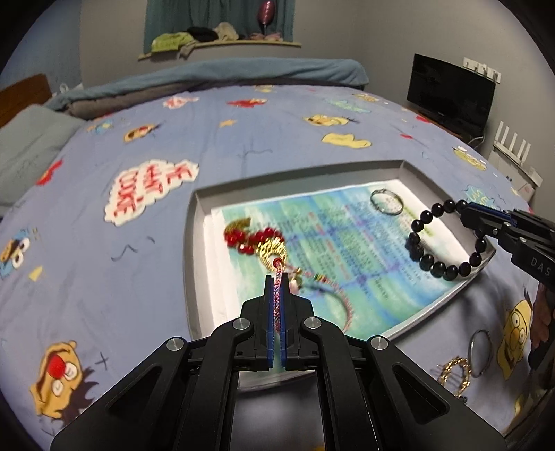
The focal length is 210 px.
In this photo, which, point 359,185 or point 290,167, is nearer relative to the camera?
point 359,185

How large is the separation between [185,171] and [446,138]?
2.614 ft

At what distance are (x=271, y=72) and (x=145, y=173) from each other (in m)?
0.908

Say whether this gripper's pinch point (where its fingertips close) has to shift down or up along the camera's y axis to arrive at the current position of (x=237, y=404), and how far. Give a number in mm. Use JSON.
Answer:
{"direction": "down", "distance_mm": 80}

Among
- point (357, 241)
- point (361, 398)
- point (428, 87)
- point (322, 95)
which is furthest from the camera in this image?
point (428, 87)

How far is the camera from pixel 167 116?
0.521 meters

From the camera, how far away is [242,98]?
0.643 meters

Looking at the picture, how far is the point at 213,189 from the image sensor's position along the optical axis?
21.6 centimetres

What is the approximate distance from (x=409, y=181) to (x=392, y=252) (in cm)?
14.2

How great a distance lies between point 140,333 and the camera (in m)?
0.132

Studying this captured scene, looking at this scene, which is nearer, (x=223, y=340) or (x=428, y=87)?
(x=223, y=340)

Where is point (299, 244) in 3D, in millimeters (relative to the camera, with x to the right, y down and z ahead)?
(21, 15, 199)

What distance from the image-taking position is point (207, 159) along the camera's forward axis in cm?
31.7

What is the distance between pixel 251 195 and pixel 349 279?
0.137 metres

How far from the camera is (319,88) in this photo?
2.761ft

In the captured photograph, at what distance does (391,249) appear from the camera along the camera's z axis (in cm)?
19.3

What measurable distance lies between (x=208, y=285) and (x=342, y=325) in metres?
0.111

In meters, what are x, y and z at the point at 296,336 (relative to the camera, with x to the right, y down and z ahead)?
(0.007, 0.042, 0.076)

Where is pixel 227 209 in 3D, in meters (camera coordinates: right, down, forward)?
(-0.055, -0.022, 0.232)

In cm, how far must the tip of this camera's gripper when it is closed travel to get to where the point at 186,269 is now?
6.7

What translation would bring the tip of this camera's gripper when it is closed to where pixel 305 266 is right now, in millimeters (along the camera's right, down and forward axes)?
(25, -2, 51)

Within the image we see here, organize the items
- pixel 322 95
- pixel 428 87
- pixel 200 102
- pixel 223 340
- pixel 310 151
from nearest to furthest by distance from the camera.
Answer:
pixel 223 340 → pixel 310 151 → pixel 200 102 → pixel 322 95 → pixel 428 87

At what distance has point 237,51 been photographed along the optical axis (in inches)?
59.34

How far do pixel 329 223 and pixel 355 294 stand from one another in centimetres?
8.4

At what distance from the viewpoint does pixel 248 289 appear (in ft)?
0.542

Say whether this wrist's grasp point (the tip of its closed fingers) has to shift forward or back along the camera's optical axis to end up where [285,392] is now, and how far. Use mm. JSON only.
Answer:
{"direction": "back", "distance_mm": 22}
